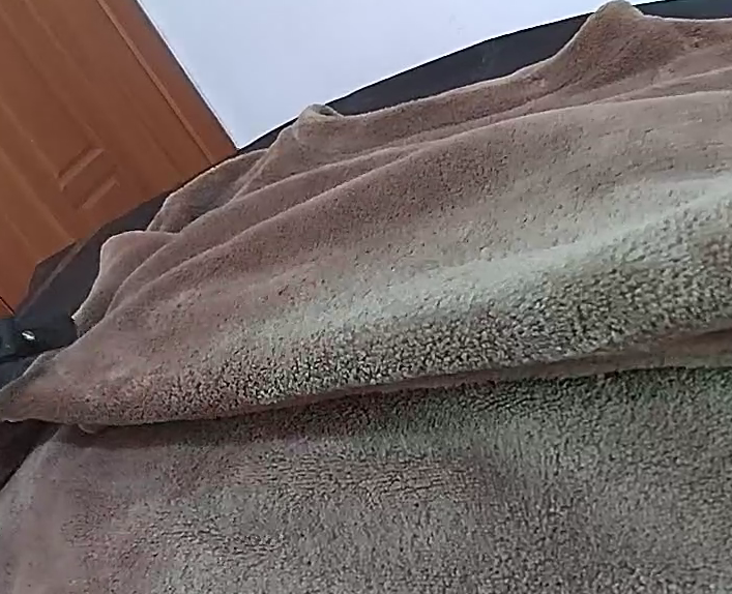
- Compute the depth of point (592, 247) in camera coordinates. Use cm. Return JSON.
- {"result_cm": 13.9}
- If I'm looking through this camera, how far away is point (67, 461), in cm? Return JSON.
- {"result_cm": 26.2}
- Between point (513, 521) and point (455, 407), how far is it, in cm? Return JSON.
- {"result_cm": 4.3}
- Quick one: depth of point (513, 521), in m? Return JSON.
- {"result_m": 0.134}
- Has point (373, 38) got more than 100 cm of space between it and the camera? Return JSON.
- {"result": true}
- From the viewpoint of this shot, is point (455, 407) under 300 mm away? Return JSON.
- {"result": true}
